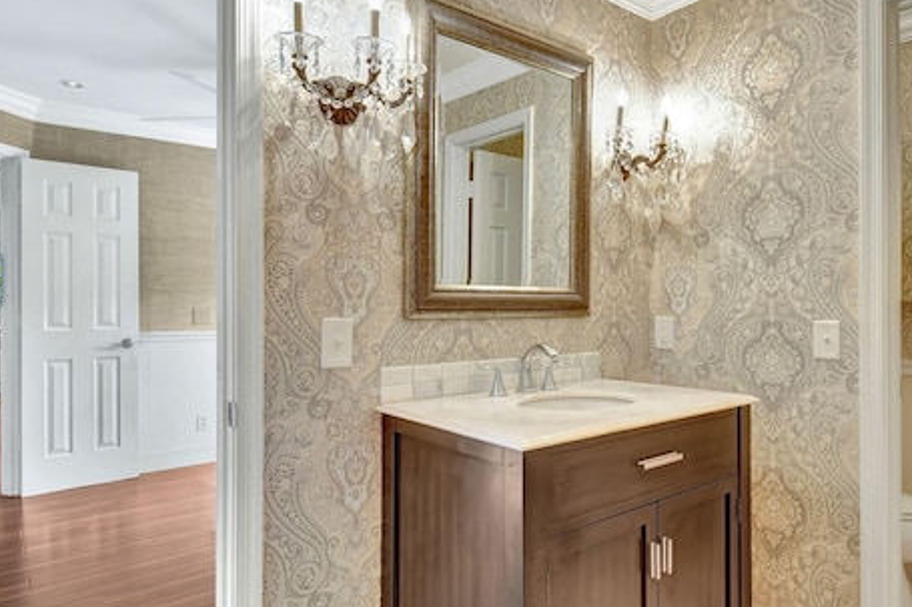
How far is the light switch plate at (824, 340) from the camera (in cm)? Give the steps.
Endpoints: (826, 319), (826, 359)
Real size ≈ 12.5 cm
Size in pixels = 359 − 319 = 40 px
Focal length ≈ 670 px
Distance = focal length × real size ÷ size in pixels = 670 × 12.5 ÷ 40 = 209.4 cm
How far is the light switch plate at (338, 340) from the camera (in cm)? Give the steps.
Endpoints: (337, 317), (336, 368)
Real size ≈ 13.1 cm
Size in pixels = √((337 − 336)² + (368 − 317)²) = 51 px
Distance = focal length × real size ÷ size in pixels = 670 × 13.1 ÷ 51 = 172.1 cm
